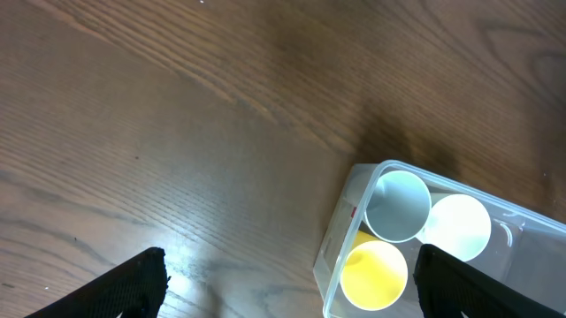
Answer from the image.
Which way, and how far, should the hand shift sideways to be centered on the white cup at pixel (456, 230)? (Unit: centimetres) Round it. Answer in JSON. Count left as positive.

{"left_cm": -19}

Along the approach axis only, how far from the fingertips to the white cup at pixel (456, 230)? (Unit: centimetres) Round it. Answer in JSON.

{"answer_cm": 19}

